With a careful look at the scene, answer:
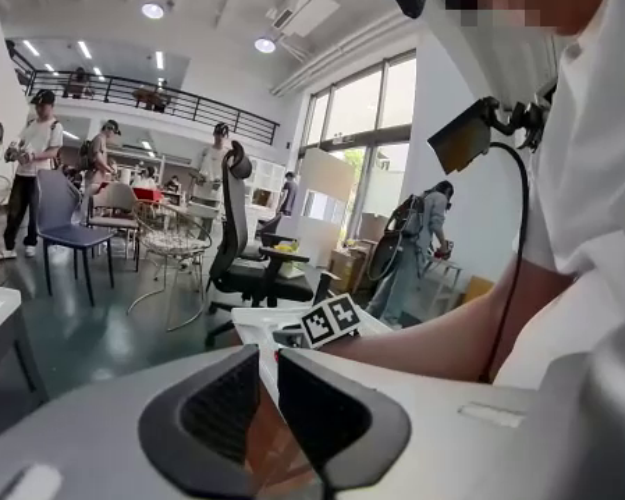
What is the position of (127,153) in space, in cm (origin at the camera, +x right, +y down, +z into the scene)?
(-506.1, -278.0, 413.5)

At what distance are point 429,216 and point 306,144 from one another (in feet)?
15.374

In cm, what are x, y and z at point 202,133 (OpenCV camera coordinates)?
(-279.4, -315.6, 460.6)

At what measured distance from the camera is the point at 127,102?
3.502m

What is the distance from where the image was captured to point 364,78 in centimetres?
404.6

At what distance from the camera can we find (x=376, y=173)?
380.8 centimetres

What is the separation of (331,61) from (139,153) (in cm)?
572.9

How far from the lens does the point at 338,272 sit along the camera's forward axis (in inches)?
115.97

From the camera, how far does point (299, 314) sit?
762 mm

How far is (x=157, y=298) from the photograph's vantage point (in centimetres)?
127.4

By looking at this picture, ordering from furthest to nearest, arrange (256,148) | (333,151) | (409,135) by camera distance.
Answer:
(256,148) → (333,151) → (409,135)

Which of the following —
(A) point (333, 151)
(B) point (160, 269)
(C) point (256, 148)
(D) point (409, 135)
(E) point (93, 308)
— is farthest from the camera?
(C) point (256, 148)

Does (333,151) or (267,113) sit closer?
(333,151)

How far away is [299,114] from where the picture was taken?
17.284ft

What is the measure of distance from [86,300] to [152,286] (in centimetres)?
54.8

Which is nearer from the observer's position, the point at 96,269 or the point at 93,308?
the point at 93,308

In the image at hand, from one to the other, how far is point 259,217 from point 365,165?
2603 mm

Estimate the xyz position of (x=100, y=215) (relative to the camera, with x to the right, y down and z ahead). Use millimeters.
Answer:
(-1978, -338, 1355)

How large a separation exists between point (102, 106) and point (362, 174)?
6.292 meters

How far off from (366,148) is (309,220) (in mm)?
1928

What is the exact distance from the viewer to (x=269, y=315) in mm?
677

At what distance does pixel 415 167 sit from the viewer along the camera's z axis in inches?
113.37

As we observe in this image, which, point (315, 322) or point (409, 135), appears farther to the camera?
point (409, 135)
